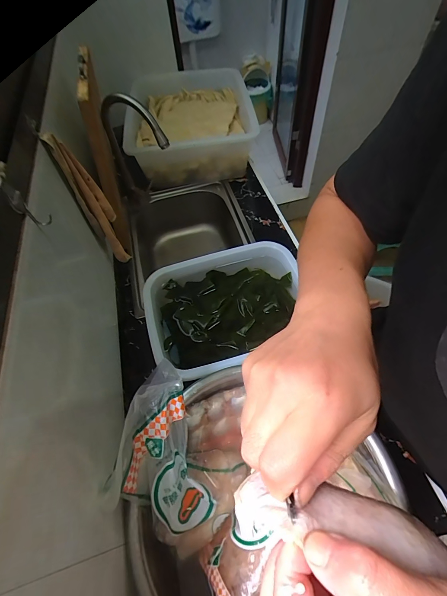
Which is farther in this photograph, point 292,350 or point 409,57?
point 409,57

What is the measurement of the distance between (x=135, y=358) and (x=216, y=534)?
349 mm

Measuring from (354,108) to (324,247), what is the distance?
1332 millimetres

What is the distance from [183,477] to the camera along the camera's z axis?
1.298 feet

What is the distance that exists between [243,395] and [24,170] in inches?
20.71

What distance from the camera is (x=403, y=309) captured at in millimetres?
285

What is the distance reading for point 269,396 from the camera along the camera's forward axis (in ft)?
0.57

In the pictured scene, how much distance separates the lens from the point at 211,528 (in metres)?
0.39

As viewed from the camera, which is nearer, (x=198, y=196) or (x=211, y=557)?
(x=211, y=557)

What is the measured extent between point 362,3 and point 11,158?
1051mm

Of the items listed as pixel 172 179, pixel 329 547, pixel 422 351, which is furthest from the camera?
pixel 172 179

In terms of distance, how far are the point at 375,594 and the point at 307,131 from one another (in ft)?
4.85

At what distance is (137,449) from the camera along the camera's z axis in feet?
1.23

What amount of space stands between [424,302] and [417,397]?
10.7 cm

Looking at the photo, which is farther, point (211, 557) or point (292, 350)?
point (211, 557)

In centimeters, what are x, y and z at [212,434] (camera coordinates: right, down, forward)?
(-1.7, 21.5, 46.9)

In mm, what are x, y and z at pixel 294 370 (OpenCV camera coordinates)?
(41, 42, 172)

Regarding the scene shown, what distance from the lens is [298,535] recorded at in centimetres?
14.5

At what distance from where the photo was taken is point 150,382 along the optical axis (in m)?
0.37

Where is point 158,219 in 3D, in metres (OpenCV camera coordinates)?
(-0.221, -0.265, 1.004)

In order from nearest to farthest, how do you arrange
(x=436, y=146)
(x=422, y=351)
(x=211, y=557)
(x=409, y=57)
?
(x=436, y=146), (x=422, y=351), (x=211, y=557), (x=409, y=57)

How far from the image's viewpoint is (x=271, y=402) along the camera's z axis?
0.564 feet

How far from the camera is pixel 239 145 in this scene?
85.8 centimetres
